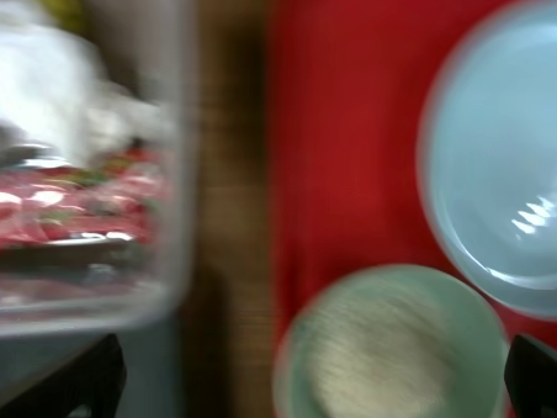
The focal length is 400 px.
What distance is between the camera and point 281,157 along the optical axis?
0.23 metres

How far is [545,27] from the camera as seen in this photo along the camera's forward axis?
22.4 cm

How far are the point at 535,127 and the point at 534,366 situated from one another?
0.20 m

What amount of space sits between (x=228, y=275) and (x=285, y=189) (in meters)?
0.06

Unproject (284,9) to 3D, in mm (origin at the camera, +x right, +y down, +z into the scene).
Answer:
(4, -110, 221)

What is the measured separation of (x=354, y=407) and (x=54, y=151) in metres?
0.21

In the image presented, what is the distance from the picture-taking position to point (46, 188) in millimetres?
198

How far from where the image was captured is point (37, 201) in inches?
7.75

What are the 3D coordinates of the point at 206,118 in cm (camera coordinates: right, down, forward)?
(-3.9, -4.9, 22.4)

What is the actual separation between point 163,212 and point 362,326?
127 mm

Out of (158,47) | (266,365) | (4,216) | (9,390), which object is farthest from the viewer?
(266,365)

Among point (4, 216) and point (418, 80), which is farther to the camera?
point (418, 80)

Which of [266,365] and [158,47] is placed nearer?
[158,47]

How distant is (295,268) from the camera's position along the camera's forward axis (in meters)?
0.23

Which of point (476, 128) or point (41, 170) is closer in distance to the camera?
point (41, 170)

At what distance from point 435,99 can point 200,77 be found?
0.14 metres

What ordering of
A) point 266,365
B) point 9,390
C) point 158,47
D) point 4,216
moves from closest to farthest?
point 9,390 → point 4,216 → point 158,47 → point 266,365

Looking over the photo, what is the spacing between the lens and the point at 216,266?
9.11 inches

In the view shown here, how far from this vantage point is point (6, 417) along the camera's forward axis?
0.07 m

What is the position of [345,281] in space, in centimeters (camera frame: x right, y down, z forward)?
(4.0, 4.3, 23.6)

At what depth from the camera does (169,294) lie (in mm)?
231

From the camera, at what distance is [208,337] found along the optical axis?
0.23 metres

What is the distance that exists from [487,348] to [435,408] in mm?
47
